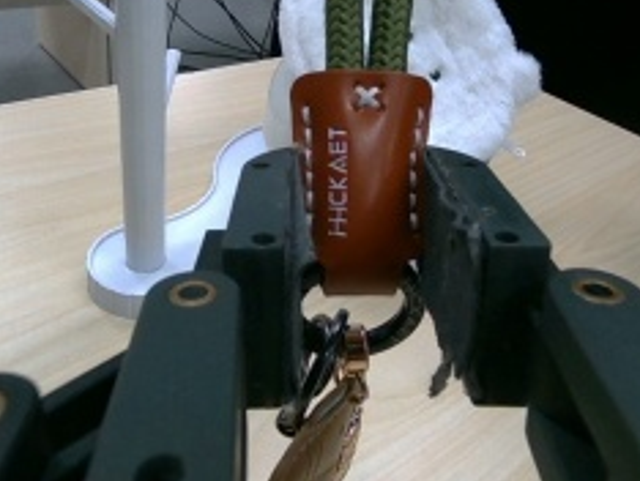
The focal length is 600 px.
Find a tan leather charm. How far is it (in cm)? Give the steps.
Position in the image: (359, 107)
Edge pixels: (361, 72), (361, 293)
Apparent span = 293 - 72 = 221 px
Physical span ~ 3.8 cm
Depth = focal length * physical span / apparent span = 600 * 3.8 / 221 = 10.3 cm
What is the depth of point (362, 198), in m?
0.10
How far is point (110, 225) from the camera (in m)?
0.34
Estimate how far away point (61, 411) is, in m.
0.07
